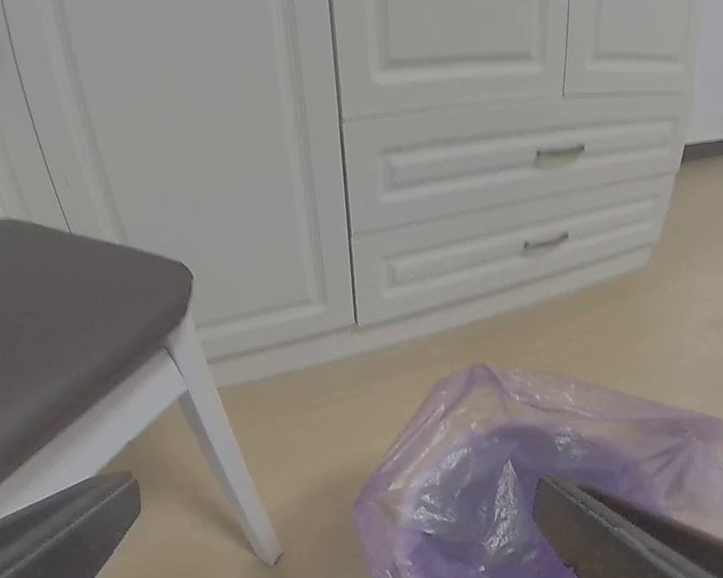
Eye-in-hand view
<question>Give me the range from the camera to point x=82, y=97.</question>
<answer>I'd estimate 44.3 cm.</answer>
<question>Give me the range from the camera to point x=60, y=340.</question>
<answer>I'd estimate 21.6 cm.</answer>
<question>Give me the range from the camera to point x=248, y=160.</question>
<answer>I'd estimate 56.1 cm.</answer>
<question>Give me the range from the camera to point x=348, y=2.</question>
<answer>I'd estimate 49.1 cm.</answer>
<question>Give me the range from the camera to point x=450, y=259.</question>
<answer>I'd estimate 77.2 cm.</answer>
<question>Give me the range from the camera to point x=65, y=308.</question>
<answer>I'd estimate 24.5 cm.</answer>
